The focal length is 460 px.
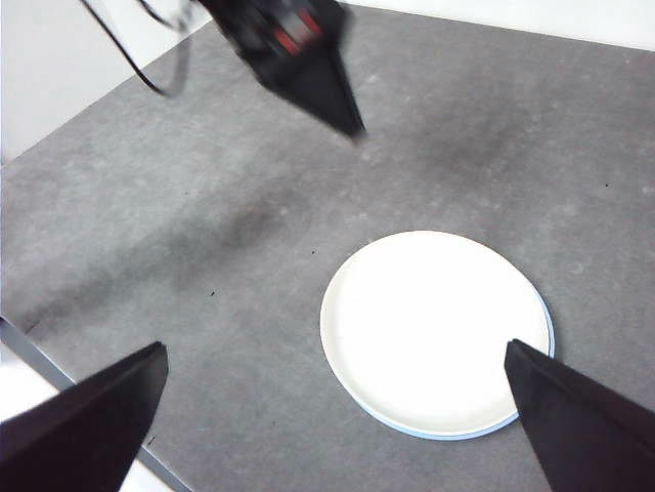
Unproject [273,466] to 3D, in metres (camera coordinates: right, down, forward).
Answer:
(-0.052, 0.188, 0.393)

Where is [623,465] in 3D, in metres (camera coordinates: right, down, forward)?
(0.049, 0.038, 0.079)

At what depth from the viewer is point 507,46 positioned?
0.724m

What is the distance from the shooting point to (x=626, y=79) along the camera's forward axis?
2.068 ft

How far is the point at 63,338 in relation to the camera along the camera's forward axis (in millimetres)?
509

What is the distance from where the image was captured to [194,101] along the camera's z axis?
0.764 meters

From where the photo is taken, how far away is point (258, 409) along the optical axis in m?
0.426

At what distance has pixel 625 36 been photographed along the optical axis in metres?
0.671

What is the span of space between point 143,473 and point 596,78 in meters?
0.722

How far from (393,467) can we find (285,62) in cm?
31.8

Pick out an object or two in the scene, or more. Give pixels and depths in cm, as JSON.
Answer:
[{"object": "narrow blue crescent", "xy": [463, 436], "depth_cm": 37.1}, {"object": "white plate", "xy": [435, 328], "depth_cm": 44.7}]

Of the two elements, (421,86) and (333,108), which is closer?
(333,108)

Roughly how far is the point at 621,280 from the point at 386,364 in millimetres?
243

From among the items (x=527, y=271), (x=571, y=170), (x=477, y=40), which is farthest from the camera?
(x=477, y=40)

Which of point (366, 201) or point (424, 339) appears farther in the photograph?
point (366, 201)

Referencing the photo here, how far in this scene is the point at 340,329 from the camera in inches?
17.69

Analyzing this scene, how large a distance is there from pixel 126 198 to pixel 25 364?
244 mm

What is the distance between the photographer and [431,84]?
69.5 cm
